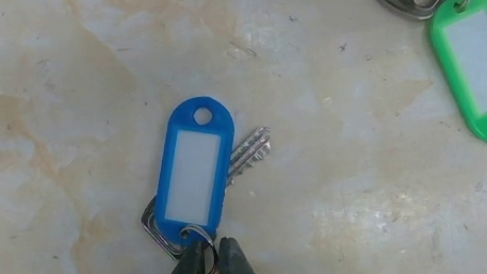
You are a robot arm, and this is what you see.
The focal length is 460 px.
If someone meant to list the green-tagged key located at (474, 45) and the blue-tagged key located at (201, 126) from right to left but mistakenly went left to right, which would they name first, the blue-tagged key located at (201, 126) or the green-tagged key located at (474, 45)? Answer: The blue-tagged key.
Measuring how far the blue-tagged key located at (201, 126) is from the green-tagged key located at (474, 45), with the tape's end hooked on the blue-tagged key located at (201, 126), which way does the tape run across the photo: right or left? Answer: Right.
